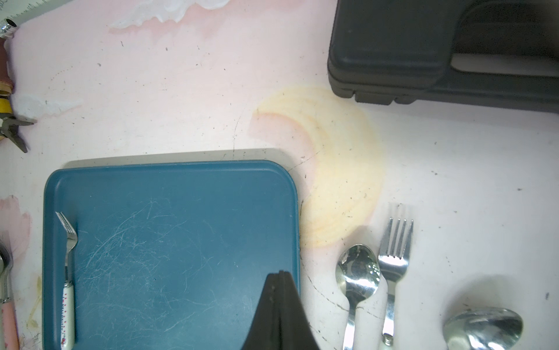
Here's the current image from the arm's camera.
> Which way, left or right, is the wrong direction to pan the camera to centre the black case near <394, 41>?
Left.
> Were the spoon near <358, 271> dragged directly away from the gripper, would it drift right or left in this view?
Right.
